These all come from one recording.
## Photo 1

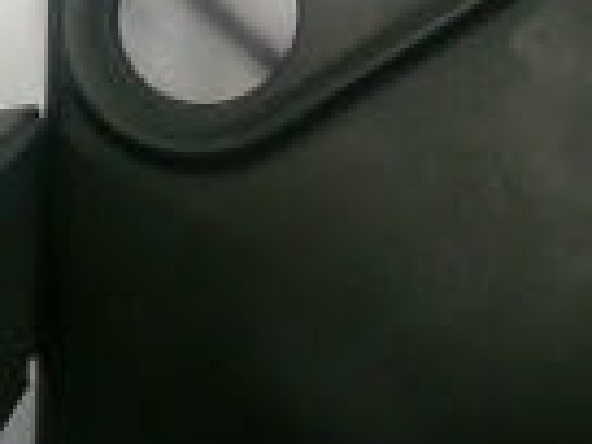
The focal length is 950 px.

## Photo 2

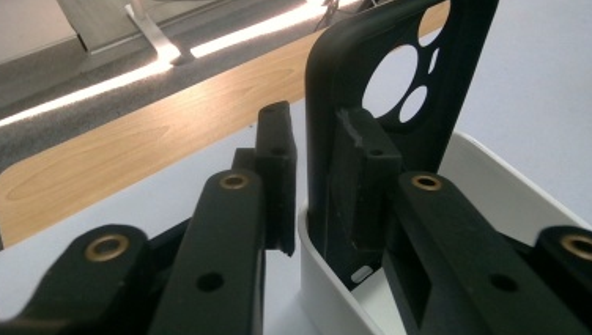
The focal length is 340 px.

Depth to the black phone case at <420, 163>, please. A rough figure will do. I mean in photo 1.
8 cm
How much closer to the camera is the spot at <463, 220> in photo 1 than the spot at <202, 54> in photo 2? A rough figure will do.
135 cm
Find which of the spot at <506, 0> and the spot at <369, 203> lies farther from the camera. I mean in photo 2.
The spot at <506, 0>
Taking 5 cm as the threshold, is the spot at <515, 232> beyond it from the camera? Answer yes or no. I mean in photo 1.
Yes
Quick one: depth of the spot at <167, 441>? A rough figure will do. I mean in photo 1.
9 cm
